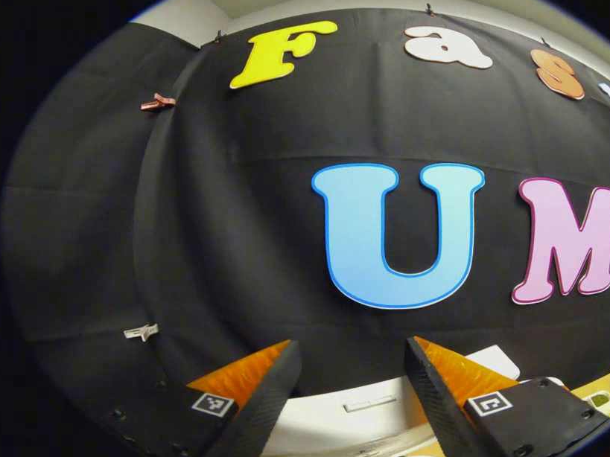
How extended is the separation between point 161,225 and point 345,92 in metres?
0.55

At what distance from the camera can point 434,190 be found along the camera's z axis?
1.186ft

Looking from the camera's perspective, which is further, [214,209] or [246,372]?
[214,209]

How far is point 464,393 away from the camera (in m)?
0.06

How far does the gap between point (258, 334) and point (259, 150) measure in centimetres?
44.1

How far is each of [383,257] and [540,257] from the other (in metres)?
0.33

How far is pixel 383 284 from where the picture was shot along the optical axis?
0.39 m

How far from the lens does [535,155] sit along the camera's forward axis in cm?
28.9

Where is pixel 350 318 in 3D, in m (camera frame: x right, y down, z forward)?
(0.081, 0.192, 0.413)

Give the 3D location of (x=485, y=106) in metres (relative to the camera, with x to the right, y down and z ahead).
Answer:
(0.348, -0.297, 0.319)

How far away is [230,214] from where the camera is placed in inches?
18.94

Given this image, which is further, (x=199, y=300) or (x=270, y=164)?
(x=199, y=300)

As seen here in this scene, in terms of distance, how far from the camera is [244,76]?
487 mm

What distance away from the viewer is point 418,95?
36.4 cm

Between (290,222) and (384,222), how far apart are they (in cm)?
17.3

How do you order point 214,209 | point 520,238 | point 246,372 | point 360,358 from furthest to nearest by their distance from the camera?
1. point 214,209
2. point 360,358
3. point 520,238
4. point 246,372

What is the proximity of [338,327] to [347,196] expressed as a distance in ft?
0.92

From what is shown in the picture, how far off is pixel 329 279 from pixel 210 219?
11.49 inches

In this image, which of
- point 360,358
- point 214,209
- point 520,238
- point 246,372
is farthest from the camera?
point 214,209

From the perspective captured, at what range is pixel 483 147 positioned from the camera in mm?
330

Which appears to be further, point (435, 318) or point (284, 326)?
point (284, 326)

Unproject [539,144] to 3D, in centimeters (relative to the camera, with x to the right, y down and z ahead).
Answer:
(47.3, -22.1, 28.3)

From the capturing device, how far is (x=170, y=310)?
0.53 m
